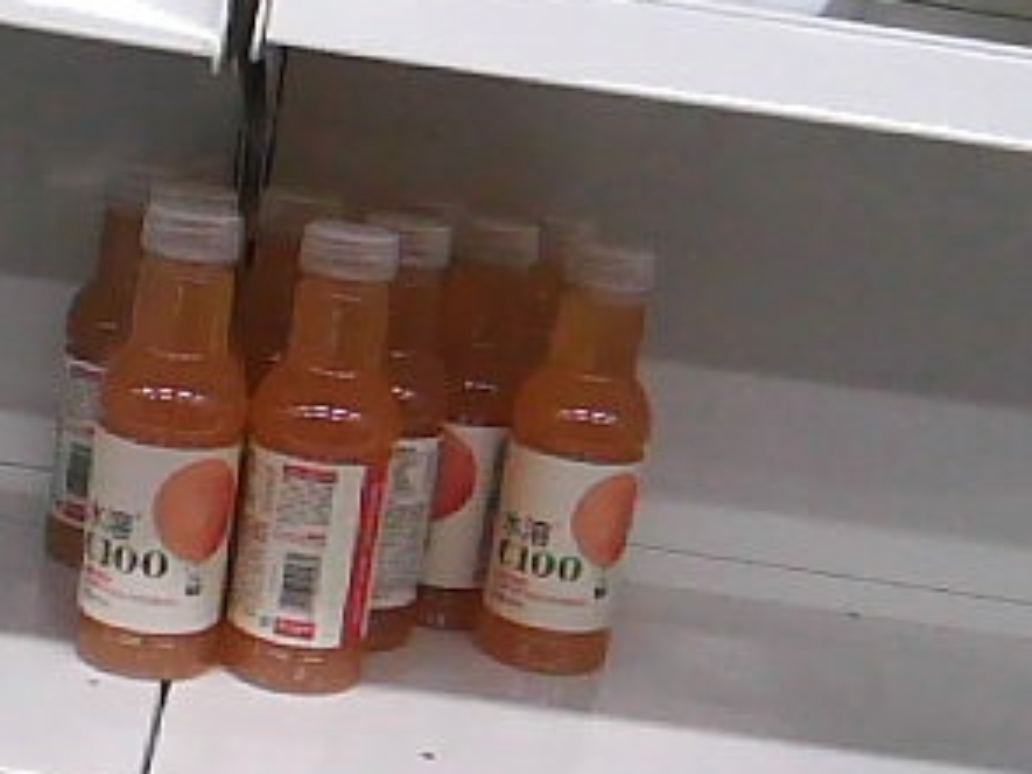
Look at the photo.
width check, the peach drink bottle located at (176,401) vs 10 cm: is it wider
No.
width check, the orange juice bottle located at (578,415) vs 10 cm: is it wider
No.
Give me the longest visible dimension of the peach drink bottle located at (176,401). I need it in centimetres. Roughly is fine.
20 cm.
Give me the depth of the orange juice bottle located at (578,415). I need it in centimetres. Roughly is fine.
78 cm.
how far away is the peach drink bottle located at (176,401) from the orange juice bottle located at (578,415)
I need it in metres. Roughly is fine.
0.19 m.
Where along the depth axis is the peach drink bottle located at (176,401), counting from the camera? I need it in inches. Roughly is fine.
28 in.
